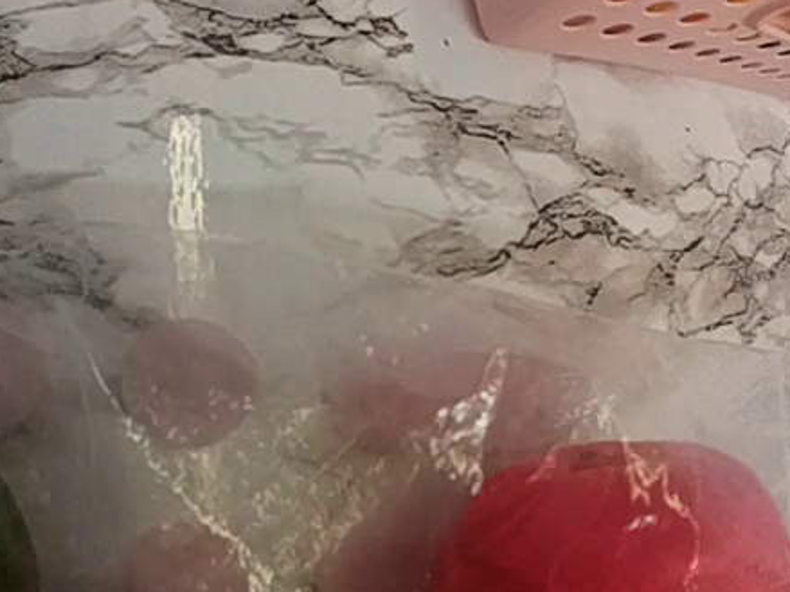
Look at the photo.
Does a 6 cm opening suffice to grasp the red fruit at column 189, row 378 across its width? True or false?
True

Camera-to-red fruit at column 189, row 378 range? Round it.
~11 cm

